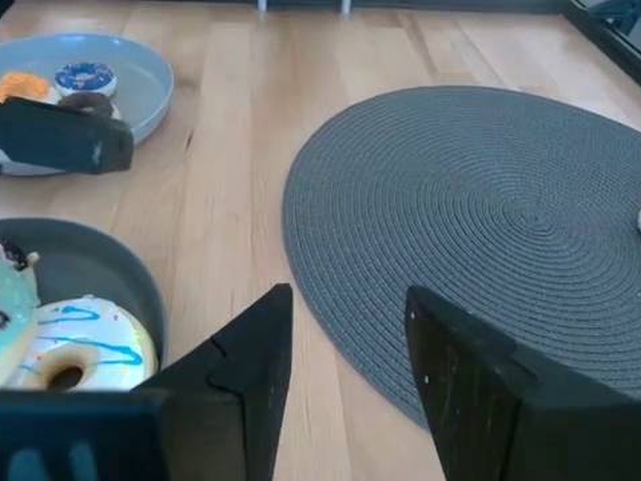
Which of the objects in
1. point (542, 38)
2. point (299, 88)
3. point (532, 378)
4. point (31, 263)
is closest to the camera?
point (532, 378)

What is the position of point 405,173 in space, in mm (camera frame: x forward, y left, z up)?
(349, -67, 54)

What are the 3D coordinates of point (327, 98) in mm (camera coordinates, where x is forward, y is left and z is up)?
(414, -7, 135)

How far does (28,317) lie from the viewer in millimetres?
188

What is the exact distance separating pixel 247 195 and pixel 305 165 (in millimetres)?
56

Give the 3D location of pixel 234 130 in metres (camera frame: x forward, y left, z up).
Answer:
(0.369, 0.074, 0.094)

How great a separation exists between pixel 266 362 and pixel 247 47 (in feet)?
1.531

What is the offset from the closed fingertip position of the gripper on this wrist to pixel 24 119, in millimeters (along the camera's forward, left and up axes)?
(34, 108, 59)

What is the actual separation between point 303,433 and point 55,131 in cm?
17.0

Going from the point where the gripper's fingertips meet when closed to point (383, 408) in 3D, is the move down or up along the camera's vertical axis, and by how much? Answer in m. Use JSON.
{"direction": "down", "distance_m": 0.068}

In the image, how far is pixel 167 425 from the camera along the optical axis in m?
0.035

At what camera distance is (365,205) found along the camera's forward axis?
0.321 m

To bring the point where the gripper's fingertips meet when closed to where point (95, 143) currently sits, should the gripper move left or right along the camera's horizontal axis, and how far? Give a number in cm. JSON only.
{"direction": "left", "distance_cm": 8.5}

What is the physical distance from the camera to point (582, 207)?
33.8cm

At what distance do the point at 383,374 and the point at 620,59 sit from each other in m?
0.502

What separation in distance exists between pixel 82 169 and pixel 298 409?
5.93 inches

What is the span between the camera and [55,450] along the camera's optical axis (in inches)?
1.38

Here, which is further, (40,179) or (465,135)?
(465,135)

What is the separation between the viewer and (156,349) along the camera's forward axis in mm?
218

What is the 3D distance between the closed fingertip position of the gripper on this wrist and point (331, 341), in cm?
14.3

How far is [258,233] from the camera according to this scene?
0.296m

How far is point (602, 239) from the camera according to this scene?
1.042 ft

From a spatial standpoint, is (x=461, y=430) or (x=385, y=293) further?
(x=385, y=293)

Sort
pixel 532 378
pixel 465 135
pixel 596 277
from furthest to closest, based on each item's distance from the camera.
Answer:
pixel 465 135 > pixel 596 277 > pixel 532 378

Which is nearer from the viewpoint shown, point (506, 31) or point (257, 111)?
point (257, 111)

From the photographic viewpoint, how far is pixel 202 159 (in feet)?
1.119

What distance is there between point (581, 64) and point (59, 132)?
21.74 inches
